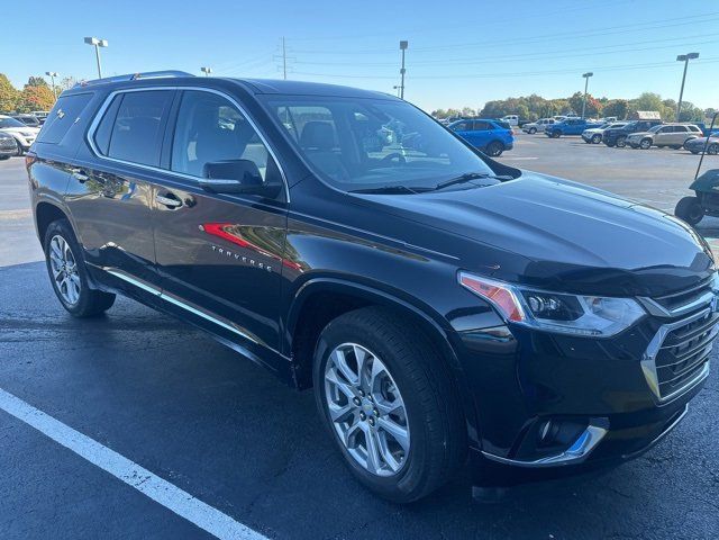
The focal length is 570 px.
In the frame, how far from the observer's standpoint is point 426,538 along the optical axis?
2.44 metres

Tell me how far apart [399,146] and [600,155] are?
93.5 ft

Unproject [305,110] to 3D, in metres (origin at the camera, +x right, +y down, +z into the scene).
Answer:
(-0.32, -0.94, 3.33)

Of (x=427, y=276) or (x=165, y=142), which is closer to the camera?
(x=427, y=276)

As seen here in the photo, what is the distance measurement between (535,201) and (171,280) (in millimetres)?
2281

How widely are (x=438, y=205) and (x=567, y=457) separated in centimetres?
121

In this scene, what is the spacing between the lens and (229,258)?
10.3 ft

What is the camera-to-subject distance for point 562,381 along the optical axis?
2082 millimetres

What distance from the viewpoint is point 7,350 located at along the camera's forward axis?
442cm

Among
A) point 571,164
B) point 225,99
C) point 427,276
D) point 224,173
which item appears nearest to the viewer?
point 427,276

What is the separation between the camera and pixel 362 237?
2512 mm

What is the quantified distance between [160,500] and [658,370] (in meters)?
2.27

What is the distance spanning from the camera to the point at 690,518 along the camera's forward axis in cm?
256

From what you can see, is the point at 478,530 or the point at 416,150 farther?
the point at 416,150

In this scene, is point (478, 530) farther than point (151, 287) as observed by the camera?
No

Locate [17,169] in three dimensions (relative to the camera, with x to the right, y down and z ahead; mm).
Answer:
(-11914, -3502, 19688)

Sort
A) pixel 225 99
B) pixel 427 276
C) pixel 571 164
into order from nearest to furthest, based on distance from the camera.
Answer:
pixel 427 276 < pixel 225 99 < pixel 571 164

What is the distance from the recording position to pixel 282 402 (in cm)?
364

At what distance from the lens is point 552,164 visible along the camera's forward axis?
22.6 meters

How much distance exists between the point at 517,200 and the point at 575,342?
1.04m

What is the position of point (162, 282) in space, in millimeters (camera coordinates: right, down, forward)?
(-1304, 85, 3738)

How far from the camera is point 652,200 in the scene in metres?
12.1

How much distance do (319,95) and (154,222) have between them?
1.34m
